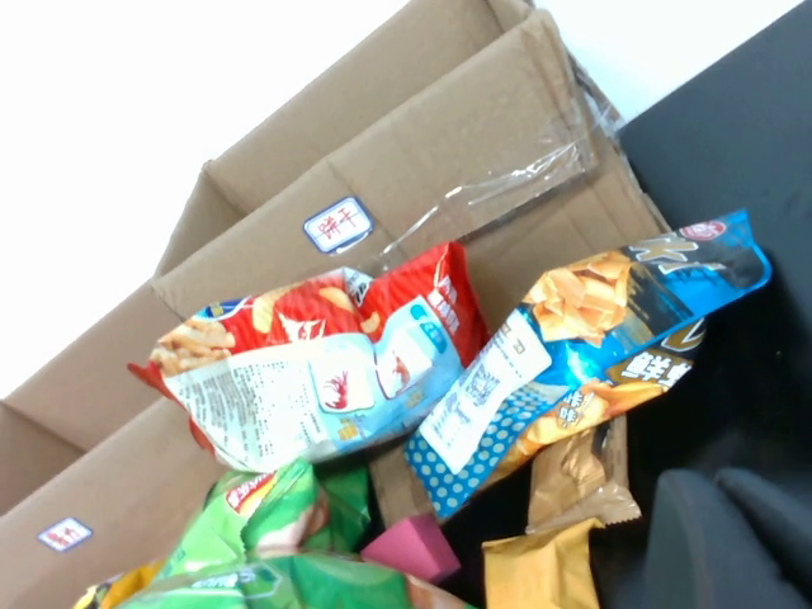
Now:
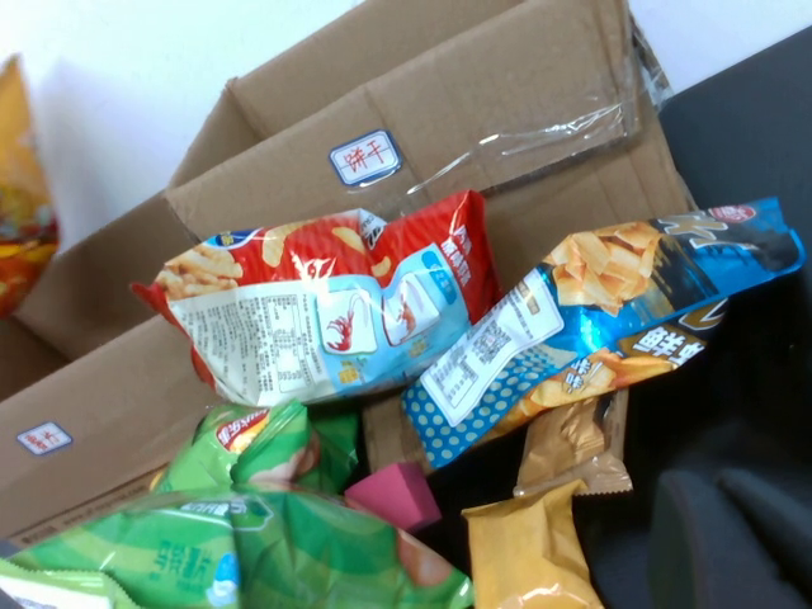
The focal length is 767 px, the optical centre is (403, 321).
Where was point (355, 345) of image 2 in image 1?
[352, 402]
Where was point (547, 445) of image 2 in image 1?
[550, 482]
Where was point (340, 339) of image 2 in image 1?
[337, 397]
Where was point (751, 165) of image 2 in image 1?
[716, 178]
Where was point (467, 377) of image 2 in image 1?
[463, 423]
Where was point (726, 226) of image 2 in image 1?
[696, 245]
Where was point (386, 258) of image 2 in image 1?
[374, 313]
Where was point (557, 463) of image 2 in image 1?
[563, 499]
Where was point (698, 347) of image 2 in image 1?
[685, 367]
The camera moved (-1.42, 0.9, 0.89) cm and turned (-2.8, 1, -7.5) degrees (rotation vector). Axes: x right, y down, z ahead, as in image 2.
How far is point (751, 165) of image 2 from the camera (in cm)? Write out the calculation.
In image 1: (716, 178)
Lens distortion: small
Corrected for the turn = (716, 178) rotated by (2.8, -1, 7.5) degrees = (722, 182)
Shift in x = 722 - 751 = -29 px
Pixels from centre = 722 - 403 = 319 px
Depth = (focal length * move right - pixels from centre * move ahead) / shift = (767 * (-1.42) - 319 * 0.89) / (-29) = (-1089.14 - 283.91) / (-29) = -1373.05 / (-29) = 47.3 cm
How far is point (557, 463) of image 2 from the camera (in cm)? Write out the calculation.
In image 1: (563, 499)
Lens distortion: small
Corrected for the turn = (563, 499) rotated by (2.8, -1, 7.5) degrees = (526, 478)
Shift in x = 526 - 557 = -31 px
Pixels from centre = 526 - 403 = 123 px
Depth = (focal length * move right - pixels from centre * move ahead) / shift = (767 * (-1.42) - 123 * 0.89) / (-31) = (-1089.14 - 109.47) / (-31) = -1198.61 / (-31) = 38.7 cm
